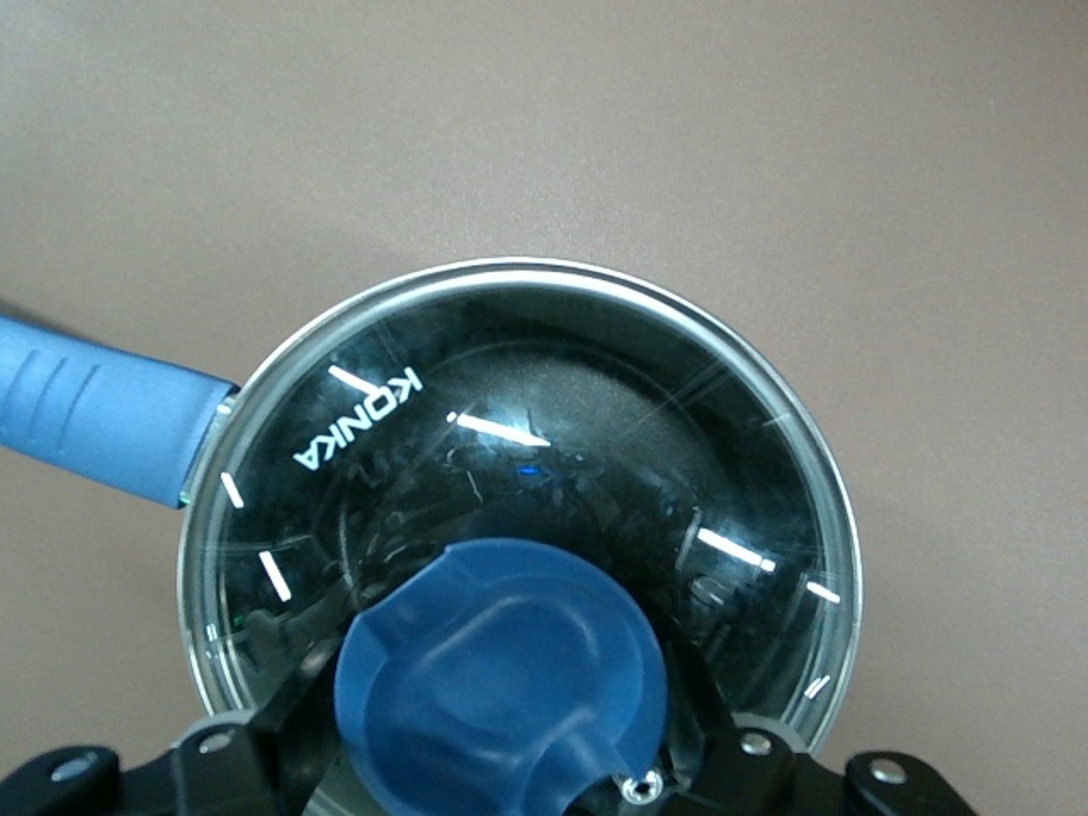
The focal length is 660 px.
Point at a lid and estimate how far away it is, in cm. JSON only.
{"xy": [561, 407], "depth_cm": 17.2}
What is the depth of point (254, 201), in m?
0.25
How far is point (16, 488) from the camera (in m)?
0.26
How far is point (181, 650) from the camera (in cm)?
26.0
